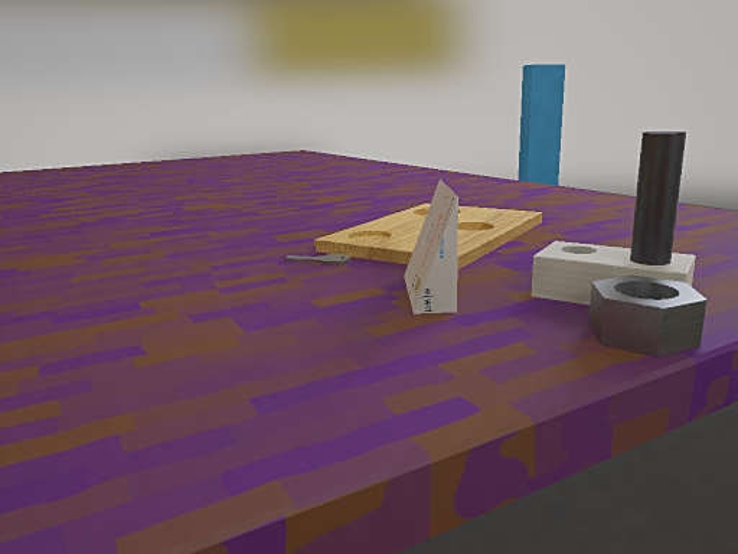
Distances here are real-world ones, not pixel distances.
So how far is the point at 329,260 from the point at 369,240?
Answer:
Approx. 5.1 cm
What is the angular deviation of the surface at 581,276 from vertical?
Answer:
Approx. 0 degrees
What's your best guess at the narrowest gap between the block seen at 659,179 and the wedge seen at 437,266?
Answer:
Approx. 4.2 cm
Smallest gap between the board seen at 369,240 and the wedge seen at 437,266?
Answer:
Approx. 1.1 cm
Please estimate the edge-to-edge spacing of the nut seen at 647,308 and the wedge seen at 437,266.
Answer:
Approx. 6.0 cm
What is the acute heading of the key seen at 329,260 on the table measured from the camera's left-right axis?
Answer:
Approx. 15 degrees
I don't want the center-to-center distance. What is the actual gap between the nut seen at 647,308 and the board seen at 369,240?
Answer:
Approx. 10.3 cm
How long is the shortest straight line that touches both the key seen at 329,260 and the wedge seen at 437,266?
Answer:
Approx. 4.6 cm
